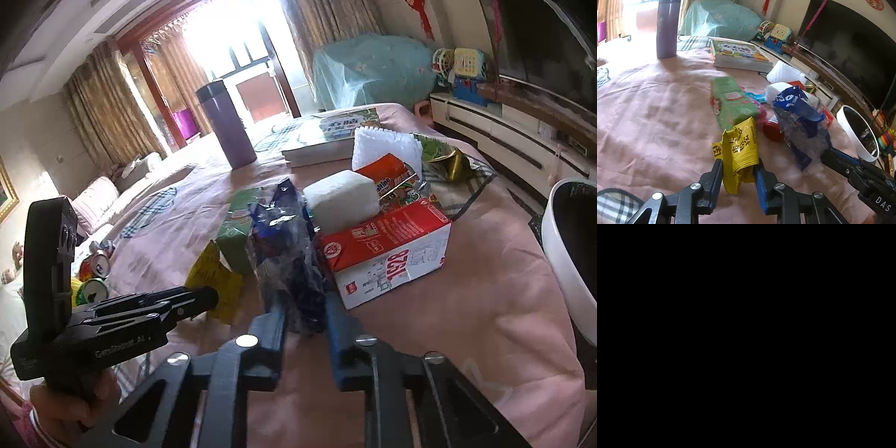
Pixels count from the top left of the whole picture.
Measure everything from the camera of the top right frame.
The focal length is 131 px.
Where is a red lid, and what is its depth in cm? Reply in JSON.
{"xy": [771, 129], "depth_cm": 17.5}
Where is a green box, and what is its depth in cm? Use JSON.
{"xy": [730, 102], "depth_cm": 14.8}
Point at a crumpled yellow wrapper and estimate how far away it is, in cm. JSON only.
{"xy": [741, 148], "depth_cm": 11.3}
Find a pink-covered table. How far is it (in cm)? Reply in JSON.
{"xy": [643, 108], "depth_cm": 16.4}
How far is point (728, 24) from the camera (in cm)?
114.5
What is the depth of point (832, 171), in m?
0.169
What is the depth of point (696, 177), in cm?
12.7
